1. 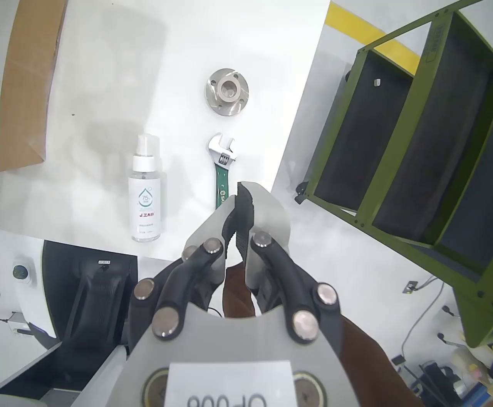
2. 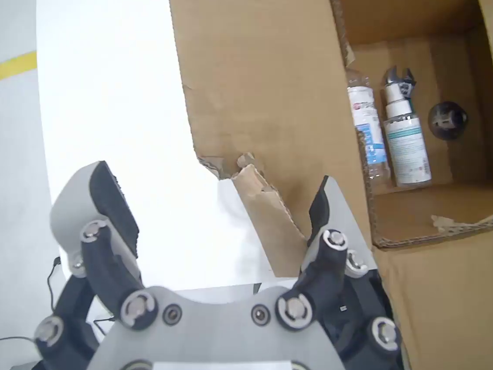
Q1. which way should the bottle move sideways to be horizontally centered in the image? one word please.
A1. Left

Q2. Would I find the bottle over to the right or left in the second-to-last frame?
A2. Left

